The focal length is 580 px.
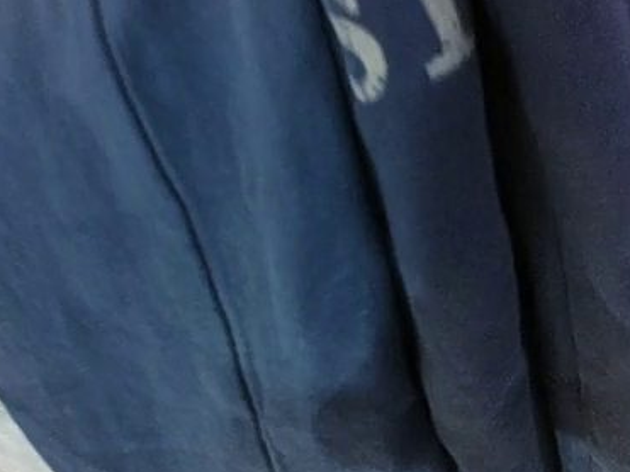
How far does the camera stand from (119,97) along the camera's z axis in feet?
0.283

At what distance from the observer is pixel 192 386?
0.118 meters

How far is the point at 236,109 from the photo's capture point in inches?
3.22

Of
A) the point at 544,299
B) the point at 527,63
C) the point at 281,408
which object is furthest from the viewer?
the point at 281,408

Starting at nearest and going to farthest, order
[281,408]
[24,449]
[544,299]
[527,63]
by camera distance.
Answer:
1. [527,63]
2. [544,299]
3. [281,408]
4. [24,449]

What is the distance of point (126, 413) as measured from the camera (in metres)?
0.127

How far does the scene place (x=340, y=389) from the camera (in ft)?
0.321

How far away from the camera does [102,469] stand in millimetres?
143

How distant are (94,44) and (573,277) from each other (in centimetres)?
8.1

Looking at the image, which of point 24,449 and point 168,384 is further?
point 24,449

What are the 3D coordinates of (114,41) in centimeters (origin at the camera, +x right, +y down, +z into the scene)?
(-3.0, -2.9, 8.0)

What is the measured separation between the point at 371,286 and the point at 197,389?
0.168 feet

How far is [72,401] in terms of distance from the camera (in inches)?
5.09

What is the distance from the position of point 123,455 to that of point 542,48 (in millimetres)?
132

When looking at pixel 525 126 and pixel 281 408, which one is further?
pixel 281 408

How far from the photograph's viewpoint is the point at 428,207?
3.02 inches

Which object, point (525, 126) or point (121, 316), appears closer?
point (525, 126)

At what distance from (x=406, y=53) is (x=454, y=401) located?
0.191ft

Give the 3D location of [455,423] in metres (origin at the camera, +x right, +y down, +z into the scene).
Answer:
(0.025, 0.033, 0.097)

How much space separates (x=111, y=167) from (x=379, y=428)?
67mm

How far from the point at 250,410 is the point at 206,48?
0.242 feet

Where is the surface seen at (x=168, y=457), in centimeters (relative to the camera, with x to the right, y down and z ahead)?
(-3.6, 5.5, 13.3)

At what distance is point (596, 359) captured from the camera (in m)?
0.087
